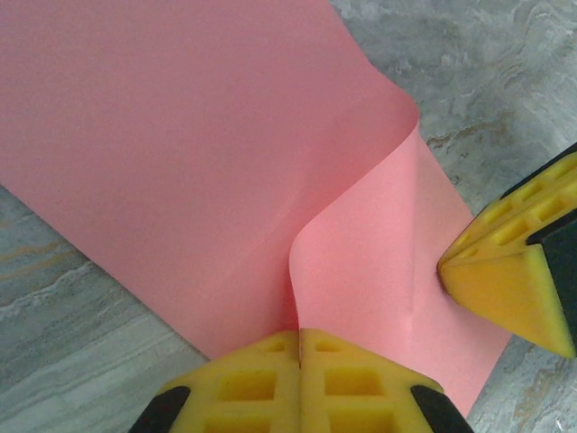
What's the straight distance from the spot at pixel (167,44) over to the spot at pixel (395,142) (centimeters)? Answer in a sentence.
The distance from the spot at pixel (167,44) to the spot at pixel (395,142) is 7.5 cm.
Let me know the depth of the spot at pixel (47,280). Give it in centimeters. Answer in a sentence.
The camera sees the spot at pixel (47,280) at a depth of 7.6 cm.
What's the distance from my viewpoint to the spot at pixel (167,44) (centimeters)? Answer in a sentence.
The spot at pixel (167,44) has a depth from the camera of 8.8 cm.
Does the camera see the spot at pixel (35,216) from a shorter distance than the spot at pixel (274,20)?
Yes
